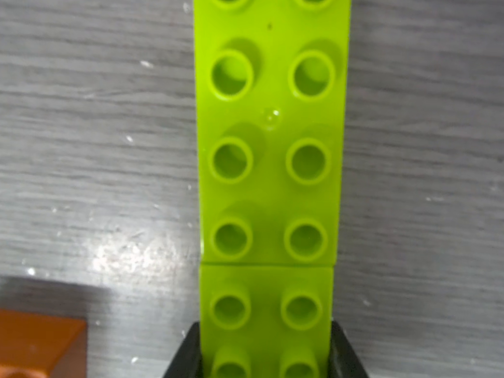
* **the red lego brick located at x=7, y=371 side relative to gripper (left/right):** Left
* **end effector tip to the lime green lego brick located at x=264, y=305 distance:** 3 cm
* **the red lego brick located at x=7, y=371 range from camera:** 8 cm
